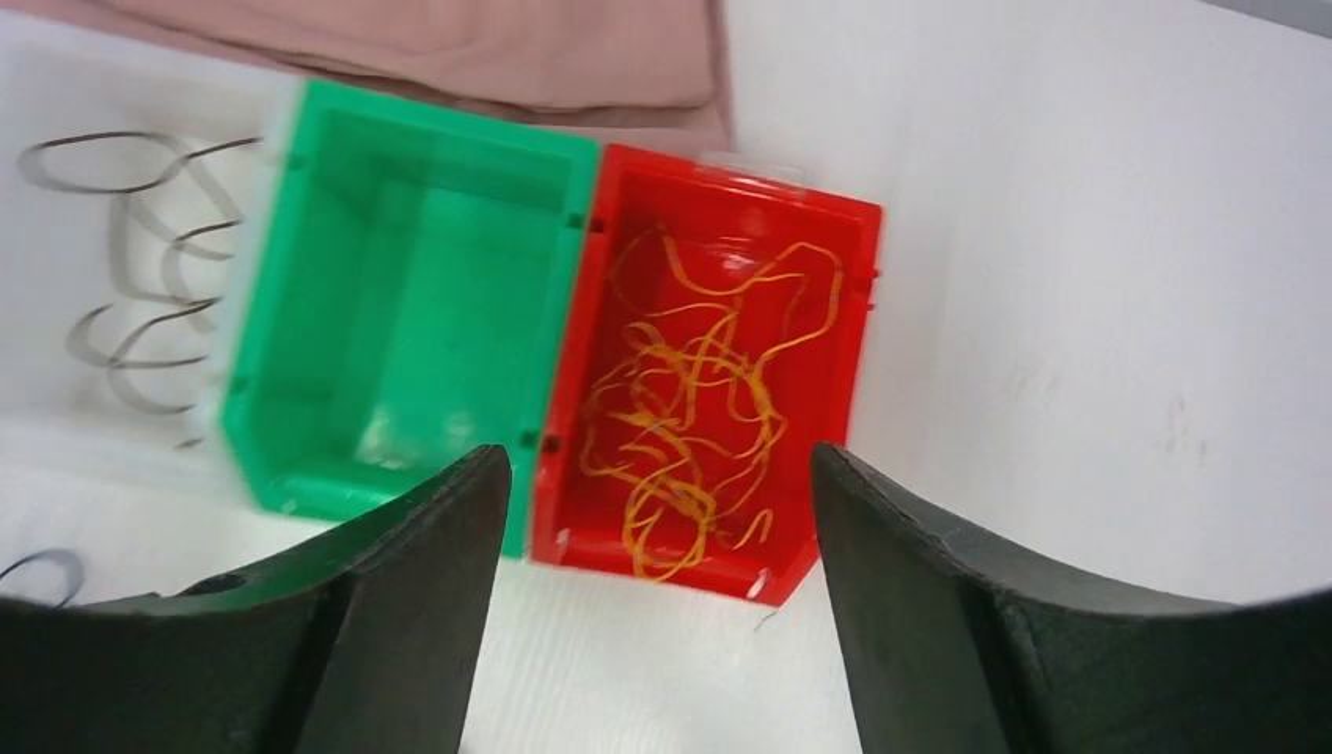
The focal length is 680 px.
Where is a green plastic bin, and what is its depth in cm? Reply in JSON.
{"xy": [404, 321], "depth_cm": 33.8}
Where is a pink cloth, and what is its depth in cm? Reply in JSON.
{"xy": [603, 69], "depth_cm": 32.5}
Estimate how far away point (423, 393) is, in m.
0.34
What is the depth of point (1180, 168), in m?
0.38
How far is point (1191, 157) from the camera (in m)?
0.38
